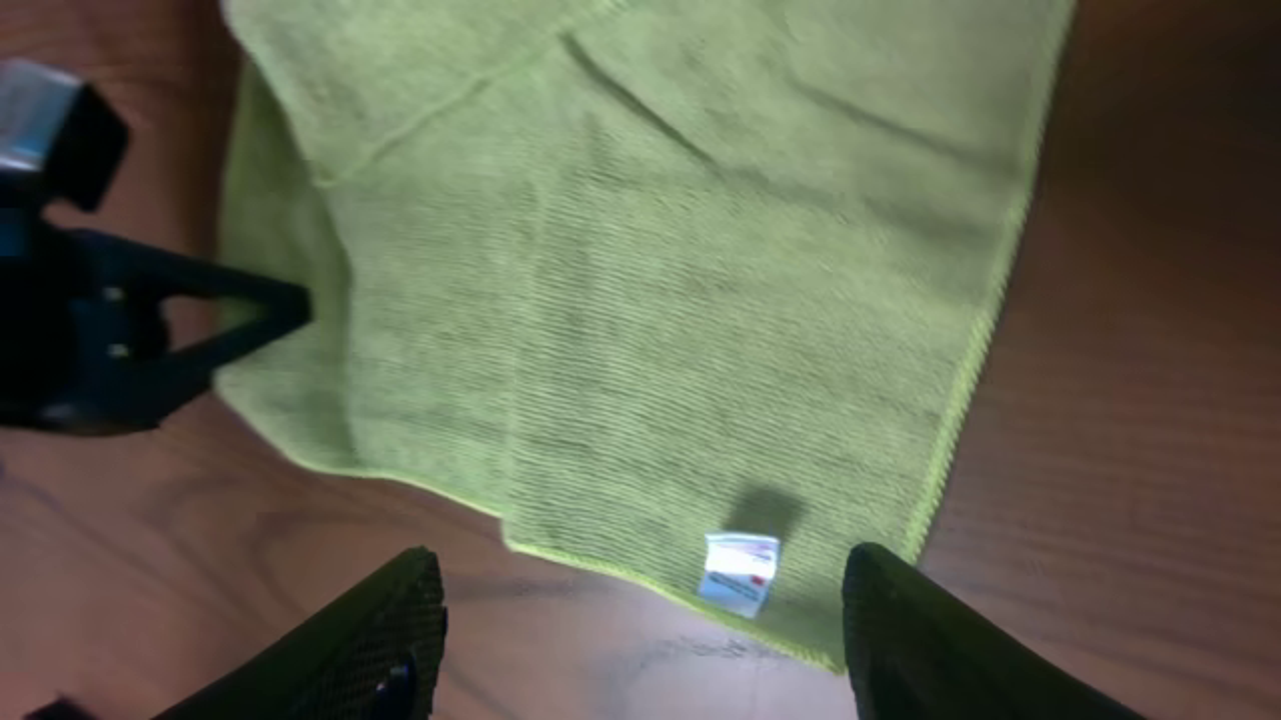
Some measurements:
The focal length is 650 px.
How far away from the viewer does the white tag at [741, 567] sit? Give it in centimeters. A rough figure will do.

21

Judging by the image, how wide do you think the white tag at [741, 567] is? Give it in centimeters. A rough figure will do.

2

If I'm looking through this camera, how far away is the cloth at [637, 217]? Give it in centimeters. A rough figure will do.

21

